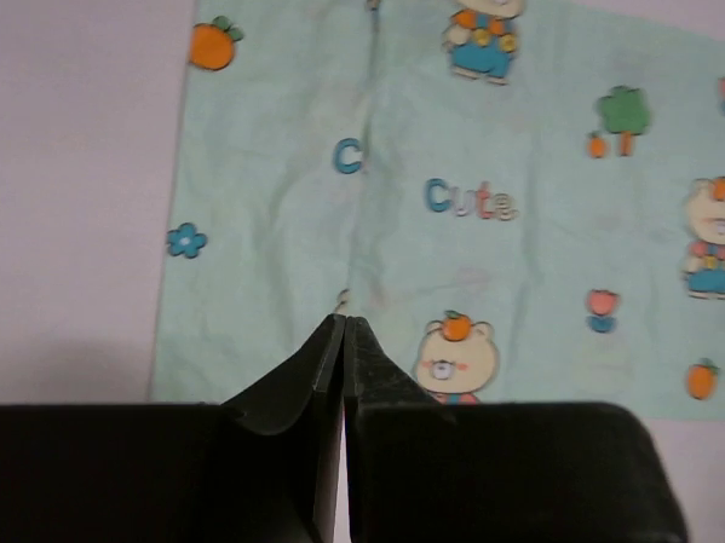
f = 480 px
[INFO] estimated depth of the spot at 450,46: 37 cm
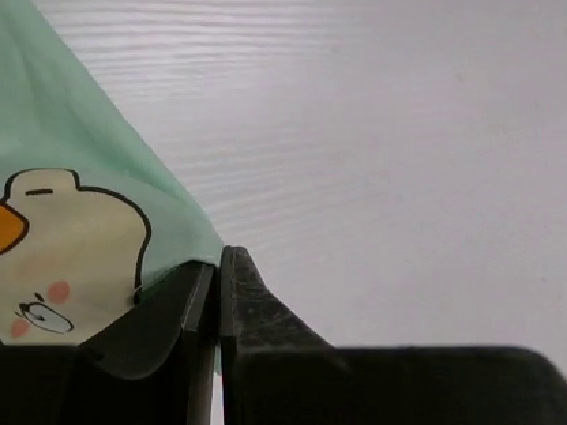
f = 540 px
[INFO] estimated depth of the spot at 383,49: 25 cm
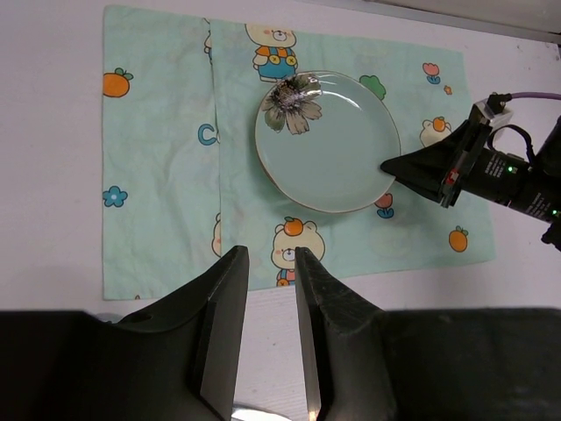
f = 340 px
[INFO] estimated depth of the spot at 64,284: 36 cm
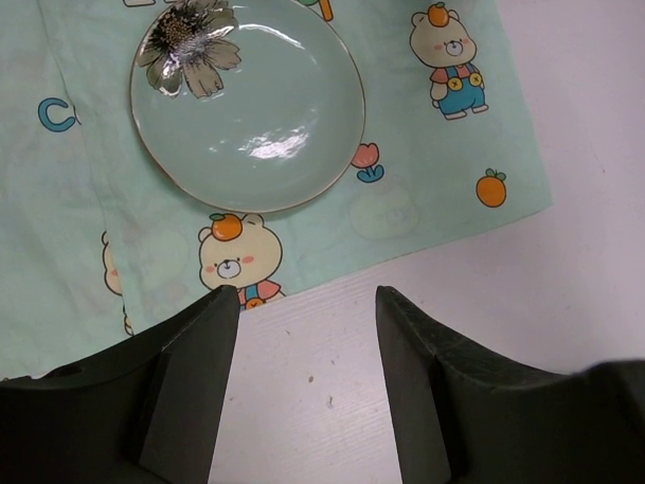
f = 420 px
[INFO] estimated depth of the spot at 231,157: 36 cm
